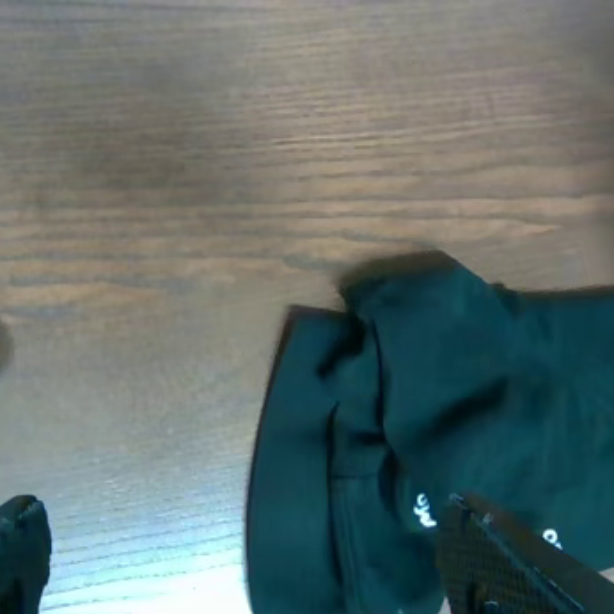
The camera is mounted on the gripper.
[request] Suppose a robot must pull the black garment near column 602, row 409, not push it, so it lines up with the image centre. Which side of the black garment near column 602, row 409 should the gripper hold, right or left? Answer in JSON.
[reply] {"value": "left"}
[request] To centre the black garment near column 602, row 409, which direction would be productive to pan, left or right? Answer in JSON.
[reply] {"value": "right"}
